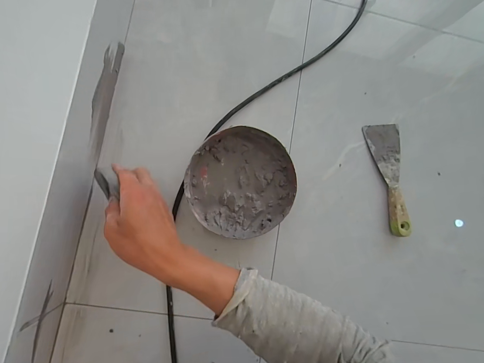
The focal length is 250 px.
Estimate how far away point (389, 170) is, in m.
0.427
